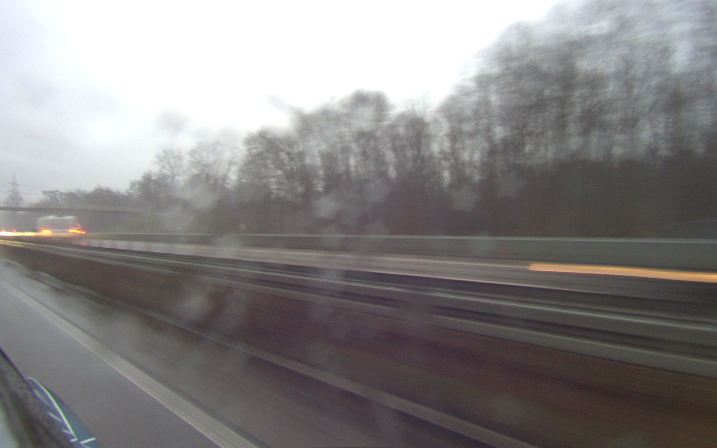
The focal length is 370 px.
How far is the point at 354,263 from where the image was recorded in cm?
441

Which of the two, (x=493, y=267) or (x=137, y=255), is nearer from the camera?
(x=493, y=267)

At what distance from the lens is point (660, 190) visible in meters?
2.52

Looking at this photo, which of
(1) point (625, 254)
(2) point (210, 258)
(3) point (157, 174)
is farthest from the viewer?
(2) point (210, 258)

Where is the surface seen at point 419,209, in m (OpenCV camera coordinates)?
(0.68, -0.13, 3.79)

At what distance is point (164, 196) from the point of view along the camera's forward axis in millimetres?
4124

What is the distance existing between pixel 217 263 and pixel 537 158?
3764 centimetres

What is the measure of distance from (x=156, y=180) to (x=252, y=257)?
8.72 ft

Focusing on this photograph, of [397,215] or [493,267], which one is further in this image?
[397,215]

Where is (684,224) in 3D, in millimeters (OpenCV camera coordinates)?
(2240, 15, 2515)

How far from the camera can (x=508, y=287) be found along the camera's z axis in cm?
376

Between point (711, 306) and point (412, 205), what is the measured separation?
2.34 m

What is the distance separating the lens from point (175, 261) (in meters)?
7.69

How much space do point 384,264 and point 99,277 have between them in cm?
914

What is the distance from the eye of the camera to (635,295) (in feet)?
10.4

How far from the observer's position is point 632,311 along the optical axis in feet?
9.56

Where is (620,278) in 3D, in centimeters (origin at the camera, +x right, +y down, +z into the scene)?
(205, 41, 285)

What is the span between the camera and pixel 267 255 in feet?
18.3

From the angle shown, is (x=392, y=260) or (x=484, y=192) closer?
(x=392, y=260)

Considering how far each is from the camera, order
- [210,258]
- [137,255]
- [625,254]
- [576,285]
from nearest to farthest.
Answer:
[625,254]
[576,285]
[210,258]
[137,255]

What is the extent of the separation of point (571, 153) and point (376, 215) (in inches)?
1383

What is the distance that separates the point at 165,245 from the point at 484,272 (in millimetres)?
7536

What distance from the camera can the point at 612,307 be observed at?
299 cm
